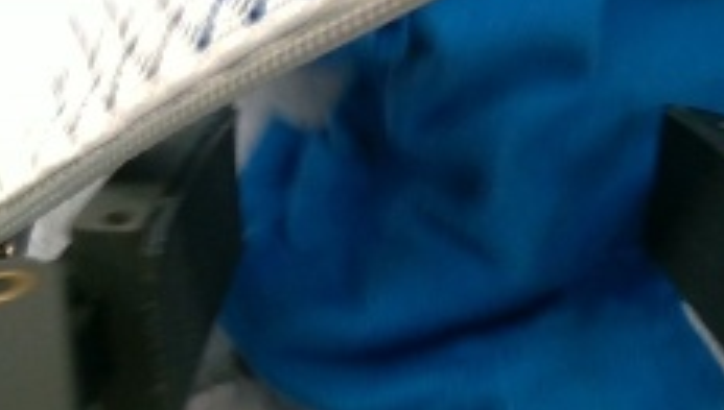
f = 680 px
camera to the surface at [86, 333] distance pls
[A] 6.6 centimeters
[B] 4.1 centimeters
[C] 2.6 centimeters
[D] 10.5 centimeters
[A]
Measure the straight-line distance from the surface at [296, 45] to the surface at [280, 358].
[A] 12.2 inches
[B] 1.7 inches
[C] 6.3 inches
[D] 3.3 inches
[B]
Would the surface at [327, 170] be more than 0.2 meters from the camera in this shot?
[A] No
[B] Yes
[A]
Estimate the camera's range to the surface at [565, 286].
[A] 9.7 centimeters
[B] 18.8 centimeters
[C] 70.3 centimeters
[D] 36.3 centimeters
[A]
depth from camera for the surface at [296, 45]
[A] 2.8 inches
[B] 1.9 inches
[A]
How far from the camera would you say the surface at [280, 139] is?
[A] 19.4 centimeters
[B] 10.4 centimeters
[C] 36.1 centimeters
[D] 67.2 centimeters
[B]
